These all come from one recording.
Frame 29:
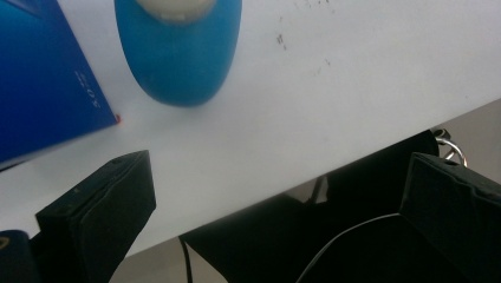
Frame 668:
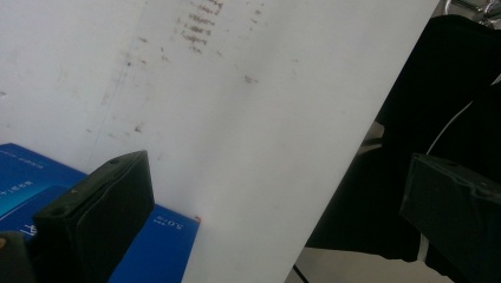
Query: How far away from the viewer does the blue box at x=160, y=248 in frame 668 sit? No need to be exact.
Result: 25 centimetres, roughly.
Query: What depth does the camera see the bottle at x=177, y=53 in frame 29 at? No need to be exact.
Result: The depth is 10 centimetres.
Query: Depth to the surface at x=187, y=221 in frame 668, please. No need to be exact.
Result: 32 centimetres or so.
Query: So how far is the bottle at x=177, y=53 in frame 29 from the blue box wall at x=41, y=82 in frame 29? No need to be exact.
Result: 12 centimetres or so.
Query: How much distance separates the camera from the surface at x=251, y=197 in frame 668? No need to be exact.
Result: Around 33 centimetres.
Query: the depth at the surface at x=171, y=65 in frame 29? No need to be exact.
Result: Estimated at 11 centimetres.
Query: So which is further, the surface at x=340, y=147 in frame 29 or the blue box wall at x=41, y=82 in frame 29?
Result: That would be the surface at x=340, y=147 in frame 29.
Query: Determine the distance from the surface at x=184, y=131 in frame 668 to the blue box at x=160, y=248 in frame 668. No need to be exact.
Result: It's about 13 centimetres.
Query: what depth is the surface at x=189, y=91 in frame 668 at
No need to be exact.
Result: Estimated at 30 centimetres.
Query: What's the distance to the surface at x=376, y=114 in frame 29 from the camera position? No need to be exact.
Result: 31 centimetres from the camera.
